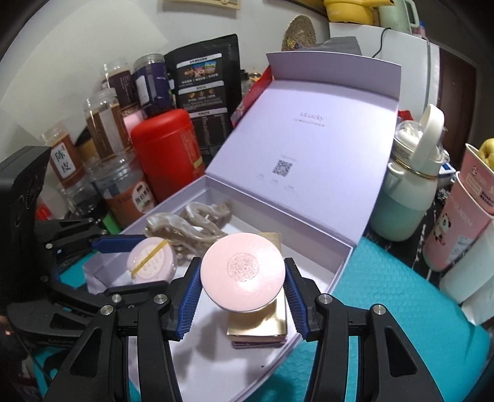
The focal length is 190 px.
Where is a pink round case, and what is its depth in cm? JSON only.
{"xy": [242, 272], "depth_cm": 10.2}
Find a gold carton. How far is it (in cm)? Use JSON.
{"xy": [257, 321], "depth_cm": 12.2}
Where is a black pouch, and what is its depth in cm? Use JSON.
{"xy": [207, 86], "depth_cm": 27.0}
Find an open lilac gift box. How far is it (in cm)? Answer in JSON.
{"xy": [336, 263], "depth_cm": 18.0}
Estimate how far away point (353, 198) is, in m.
0.166
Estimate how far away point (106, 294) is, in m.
0.096
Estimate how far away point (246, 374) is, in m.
0.129
